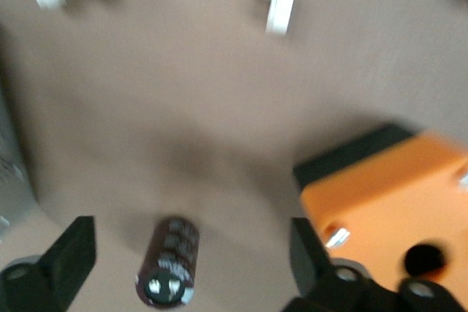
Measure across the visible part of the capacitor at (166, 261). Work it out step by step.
Actual size ≈ 2.7 cm
Edge pixels: (144, 259), (196, 265)
Apparent size = √((196 − 144)² + (265 − 259)²) = 52 px
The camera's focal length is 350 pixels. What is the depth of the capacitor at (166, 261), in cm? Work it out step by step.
Depth = focal length × actual size ÷ apparent size = 350 × 2.7 ÷ 52 = 18.2 cm
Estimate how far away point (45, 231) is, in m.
0.22
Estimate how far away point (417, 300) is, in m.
0.09
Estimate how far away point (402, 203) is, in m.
0.13
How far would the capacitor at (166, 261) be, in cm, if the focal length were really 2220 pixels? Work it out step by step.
Depth = focal length × actual size ÷ apparent size = 2220 × 2.7 ÷ 52 = 115.3 cm
